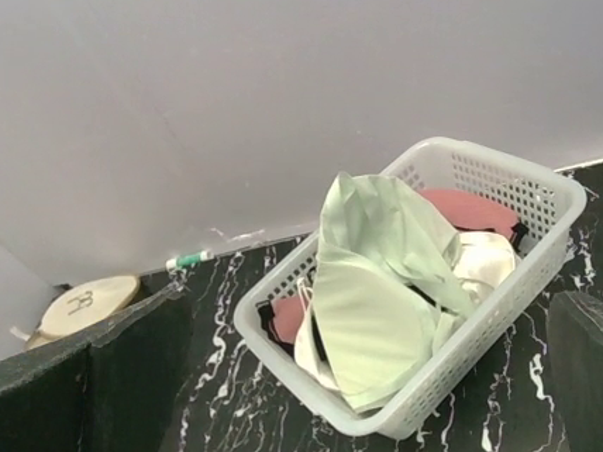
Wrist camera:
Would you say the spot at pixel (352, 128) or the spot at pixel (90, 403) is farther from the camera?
The spot at pixel (352, 128).
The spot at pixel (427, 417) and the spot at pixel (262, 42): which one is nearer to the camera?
The spot at pixel (427, 417).
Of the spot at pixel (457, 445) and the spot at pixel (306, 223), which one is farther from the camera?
The spot at pixel (306, 223).
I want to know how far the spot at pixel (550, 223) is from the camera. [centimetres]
64.7cm.
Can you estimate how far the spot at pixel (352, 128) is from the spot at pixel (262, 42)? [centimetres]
15.9cm.
